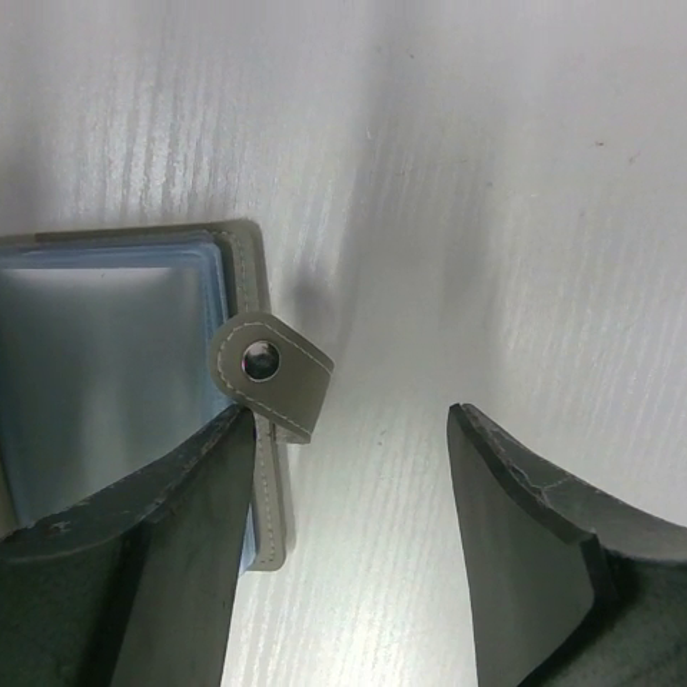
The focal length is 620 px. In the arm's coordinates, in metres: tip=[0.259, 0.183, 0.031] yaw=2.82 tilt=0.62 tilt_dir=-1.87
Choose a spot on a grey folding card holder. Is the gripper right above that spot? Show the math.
Grey folding card holder: pixel (268, 371)
Where the gripper would land: (352, 380)
Error right in the image ≈ -0.018 m
Error up in the image ≈ 0.013 m
Image right, in the arm's axes = (cos(yaw), sin(yaw)) = (cos(2.82), sin(2.82)) = (-0.949, 0.316)
Image up, in the arm's axes = (-sin(yaw), cos(yaw)) = (-0.316, -0.949)
Move = error right × image right + error up × image up = -0.018 × (-0.949, 0.316) + 0.013 × (-0.316, -0.949) = (0.013, -0.018) m
New position = tip + move = (0.259, 0.183) + (0.013, -0.018) = (0.272, 0.165) m
Length of the move = √(0.013² + (-0.018)²) = 0.022 m
Lined up (within 0.02 m)? 0.022 ≥ 0.02, so no
